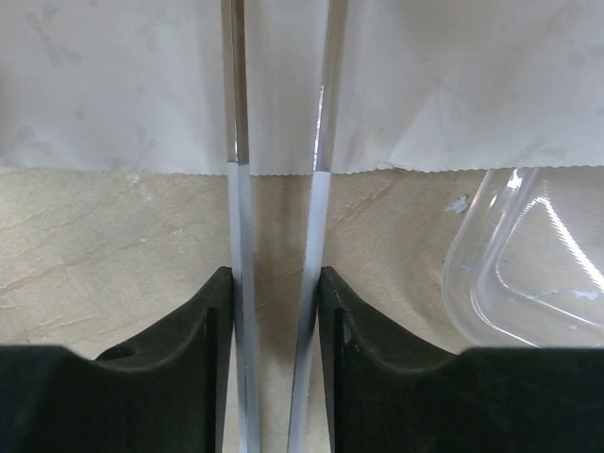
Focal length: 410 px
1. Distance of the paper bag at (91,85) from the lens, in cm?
Approximately 15.0cm.
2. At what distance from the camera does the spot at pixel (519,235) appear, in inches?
Approximately 5.8in.
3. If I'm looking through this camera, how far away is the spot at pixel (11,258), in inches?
Approximately 6.6in.
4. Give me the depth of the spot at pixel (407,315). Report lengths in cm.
Approximately 15.4cm.
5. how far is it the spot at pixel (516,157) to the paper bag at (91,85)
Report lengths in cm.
Approximately 15.7cm.
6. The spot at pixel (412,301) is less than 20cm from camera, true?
Yes.
